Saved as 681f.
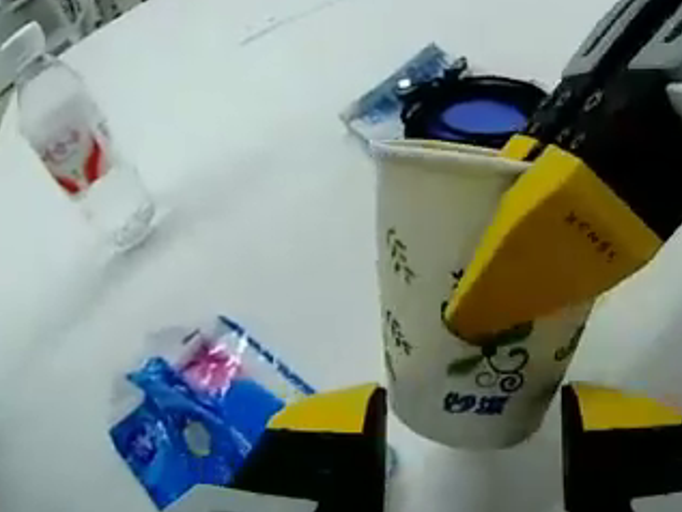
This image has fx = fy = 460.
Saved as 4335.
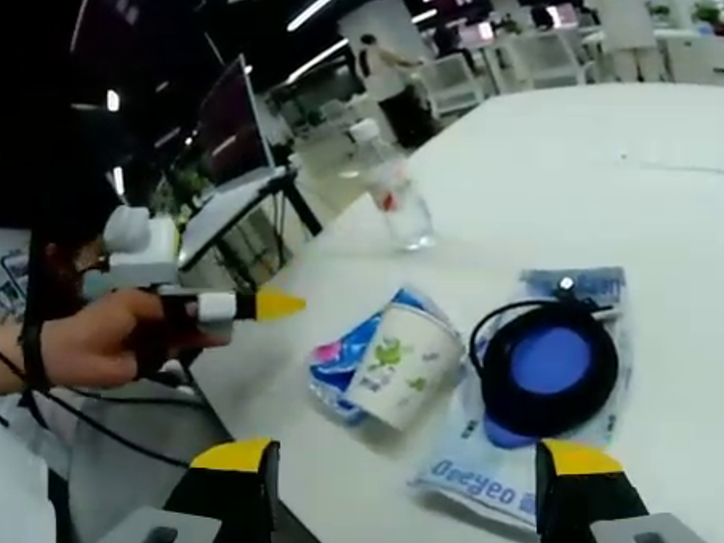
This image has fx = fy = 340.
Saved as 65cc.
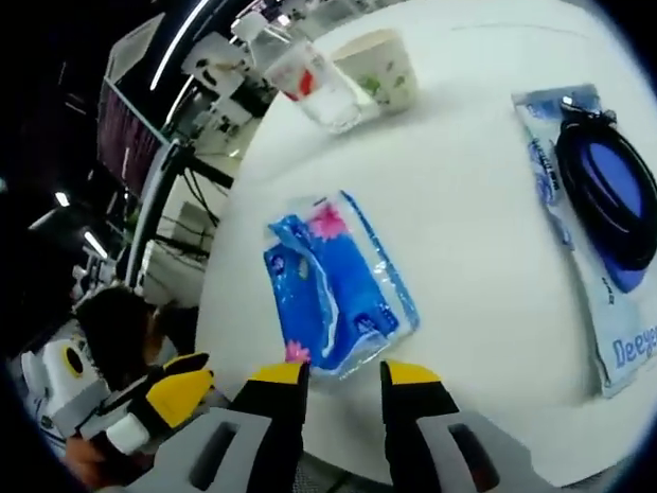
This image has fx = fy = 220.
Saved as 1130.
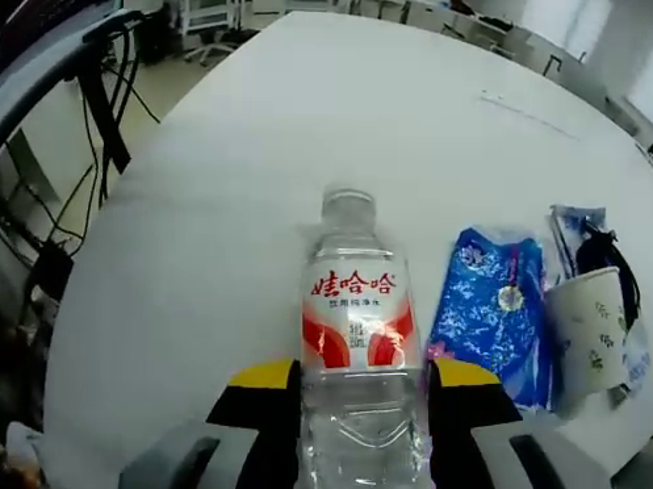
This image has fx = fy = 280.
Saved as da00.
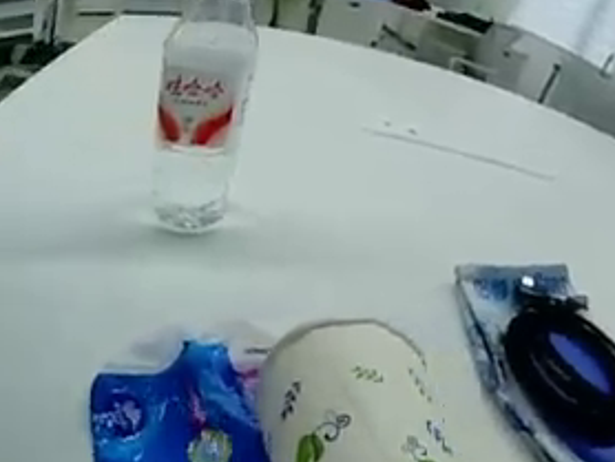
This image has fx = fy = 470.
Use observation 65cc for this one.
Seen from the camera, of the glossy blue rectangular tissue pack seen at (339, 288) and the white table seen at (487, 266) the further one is the glossy blue rectangular tissue pack.
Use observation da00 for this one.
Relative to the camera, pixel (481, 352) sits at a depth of 0.262 meters.
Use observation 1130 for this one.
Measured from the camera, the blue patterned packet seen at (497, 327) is 0.148 meters away.
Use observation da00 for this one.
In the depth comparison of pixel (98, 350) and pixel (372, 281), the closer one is pixel (98, 350).
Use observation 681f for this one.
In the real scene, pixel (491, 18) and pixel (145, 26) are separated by 0.650 meters, point to point.
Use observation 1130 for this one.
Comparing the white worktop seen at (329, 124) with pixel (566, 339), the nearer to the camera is pixel (566, 339).
